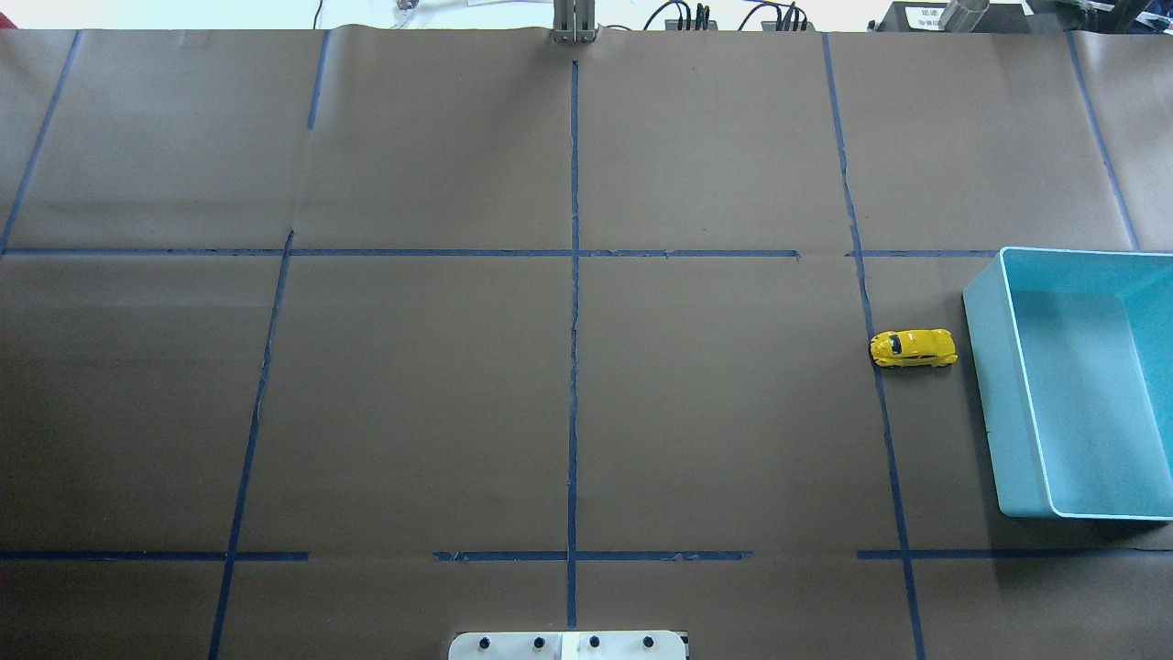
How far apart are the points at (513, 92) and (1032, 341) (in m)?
0.816
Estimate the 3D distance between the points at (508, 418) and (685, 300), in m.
0.285
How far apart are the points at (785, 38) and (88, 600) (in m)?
1.227
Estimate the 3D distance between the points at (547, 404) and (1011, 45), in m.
0.948
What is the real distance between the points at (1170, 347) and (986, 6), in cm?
63.0
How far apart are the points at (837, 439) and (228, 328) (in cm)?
80.8
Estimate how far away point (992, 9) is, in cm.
109.5
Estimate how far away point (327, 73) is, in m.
1.000
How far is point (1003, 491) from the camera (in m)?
0.772
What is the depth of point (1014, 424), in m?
0.753
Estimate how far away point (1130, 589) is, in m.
0.754
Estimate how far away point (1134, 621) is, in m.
0.737
